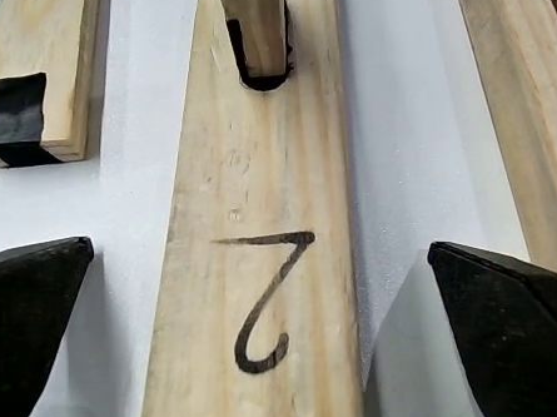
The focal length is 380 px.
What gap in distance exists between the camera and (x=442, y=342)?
94mm

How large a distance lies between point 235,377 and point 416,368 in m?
0.047

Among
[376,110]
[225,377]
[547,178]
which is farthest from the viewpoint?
[376,110]

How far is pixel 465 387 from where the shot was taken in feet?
0.295

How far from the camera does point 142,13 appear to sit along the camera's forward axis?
0.130 meters

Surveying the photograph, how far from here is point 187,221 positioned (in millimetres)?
77

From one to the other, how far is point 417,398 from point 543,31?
3.97 inches

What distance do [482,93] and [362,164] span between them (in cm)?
4.6

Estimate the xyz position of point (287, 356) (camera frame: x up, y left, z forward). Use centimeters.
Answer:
(-2.8, -0.2, 7.0)

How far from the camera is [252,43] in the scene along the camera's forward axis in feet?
0.258

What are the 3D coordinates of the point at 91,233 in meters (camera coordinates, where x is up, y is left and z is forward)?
(-0.007, 0.050, 0.100)

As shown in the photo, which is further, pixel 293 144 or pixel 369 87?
pixel 369 87

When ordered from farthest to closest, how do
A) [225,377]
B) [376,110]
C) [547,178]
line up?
[376,110]
[547,178]
[225,377]

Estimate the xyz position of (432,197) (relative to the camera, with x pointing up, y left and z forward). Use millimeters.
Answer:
(3, -43, 108)

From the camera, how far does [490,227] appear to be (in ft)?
0.344

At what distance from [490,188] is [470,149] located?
0.043ft

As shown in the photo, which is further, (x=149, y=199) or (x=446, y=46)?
(x=446, y=46)

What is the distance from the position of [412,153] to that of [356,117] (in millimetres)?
20

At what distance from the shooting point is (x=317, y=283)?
77 mm

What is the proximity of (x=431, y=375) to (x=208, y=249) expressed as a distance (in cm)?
6.2

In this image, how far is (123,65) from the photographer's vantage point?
0.396 feet

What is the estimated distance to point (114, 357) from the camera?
8.9 cm
